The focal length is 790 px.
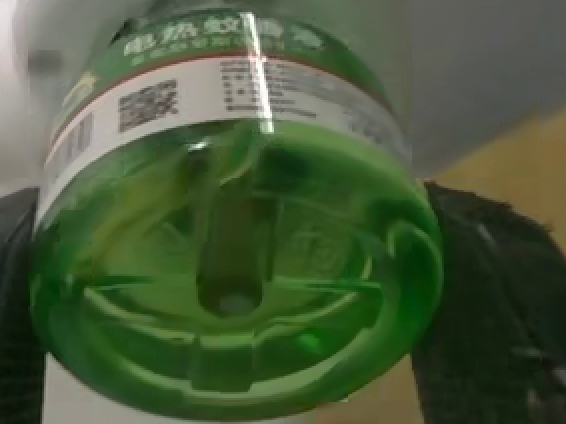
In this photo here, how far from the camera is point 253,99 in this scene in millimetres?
78

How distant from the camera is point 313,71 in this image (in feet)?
0.272

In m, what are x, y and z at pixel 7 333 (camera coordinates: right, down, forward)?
(-0.025, 0.011, 0.069)

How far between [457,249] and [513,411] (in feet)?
0.053

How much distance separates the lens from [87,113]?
3.29 inches

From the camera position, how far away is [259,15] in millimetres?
92

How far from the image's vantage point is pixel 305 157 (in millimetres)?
76

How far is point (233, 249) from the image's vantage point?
0.252 ft

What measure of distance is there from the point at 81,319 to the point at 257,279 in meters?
0.017

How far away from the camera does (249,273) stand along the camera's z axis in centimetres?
7.7

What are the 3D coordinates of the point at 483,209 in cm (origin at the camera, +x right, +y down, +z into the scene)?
(2.0, -0.1, 8.6)

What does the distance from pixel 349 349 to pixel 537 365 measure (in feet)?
0.065

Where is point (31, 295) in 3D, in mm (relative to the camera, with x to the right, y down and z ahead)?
(-24, 8, 75)

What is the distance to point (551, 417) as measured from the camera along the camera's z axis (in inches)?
2.71

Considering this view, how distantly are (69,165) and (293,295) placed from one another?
0.085 feet

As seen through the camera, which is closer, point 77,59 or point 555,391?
point 555,391

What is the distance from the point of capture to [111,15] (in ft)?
0.316
